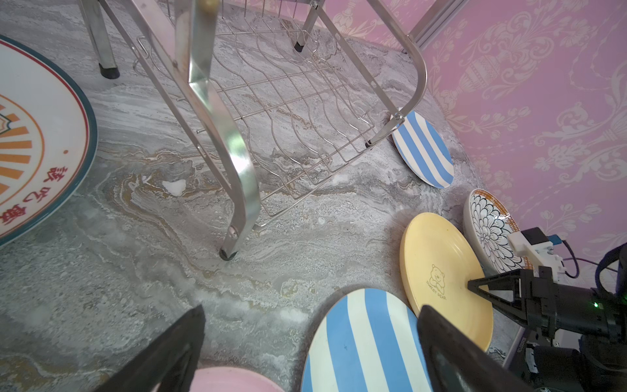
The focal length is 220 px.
Q: From the camera's perspective on the wrist, up or down to point at the striped plate at pixel (x=364, y=354)? Use a full sentence.
A: To aim directly at the striped plate at pixel (x=364, y=354), the end effector must shift, in its own camera frame, down.
Q: How far is it, along the gripper's heading, from the fingertips to the striped plate at pixel (x=364, y=354)? Use a full sentence.
A: The fingertips would draw even with the striped plate at pixel (x=364, y=354) after a forward move of 8.5 centimetres.
Q: Horizontal and vertical move so the jaws point at the dish rack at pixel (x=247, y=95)? Use a full sentence.
A: For a straight-on approach to the dish rack, shift the end effector 9.5 centimetres to the left and 6.1 centimetres up.
Q: left or right to line up w/ the striped plate at pixel (x=364, y=354)? Use a full sentence.
A: In this image, the striped plate at pixel (x=364, y=354) sits on the gripper's right.
Q: would 70 centimetres of forward travel leave the gripper short of the dish rack
Reply YES or NO.
A: NO
